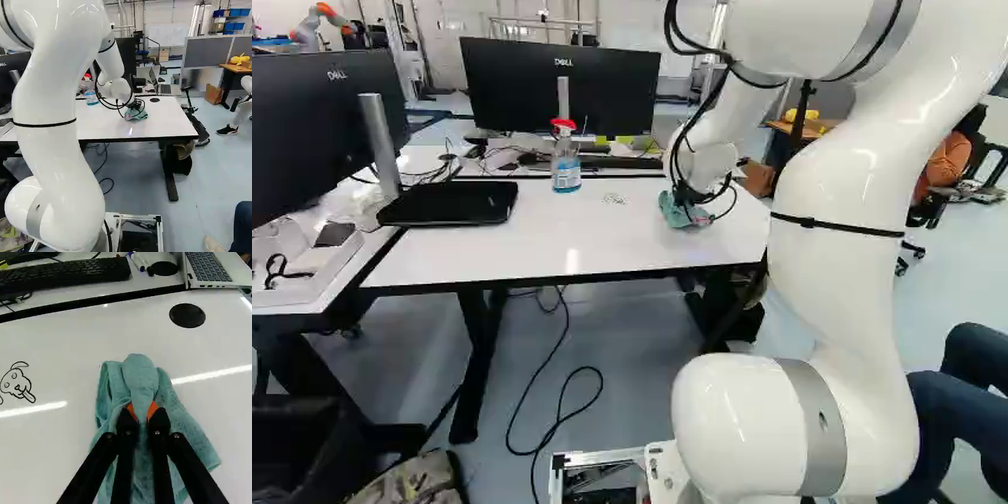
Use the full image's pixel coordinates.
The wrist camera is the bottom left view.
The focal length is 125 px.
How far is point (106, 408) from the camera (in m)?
0.19
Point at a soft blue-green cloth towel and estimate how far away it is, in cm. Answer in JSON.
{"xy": [140, 375], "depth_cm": 16.6}
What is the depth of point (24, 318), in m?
0.32
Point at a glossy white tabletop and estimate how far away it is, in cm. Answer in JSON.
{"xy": [48, 456], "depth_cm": 18.8}
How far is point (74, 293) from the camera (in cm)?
34.7
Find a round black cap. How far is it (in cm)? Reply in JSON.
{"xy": [187, 315], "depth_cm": 31.4}
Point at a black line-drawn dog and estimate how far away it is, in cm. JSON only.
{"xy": [16, 384], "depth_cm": 24.1}
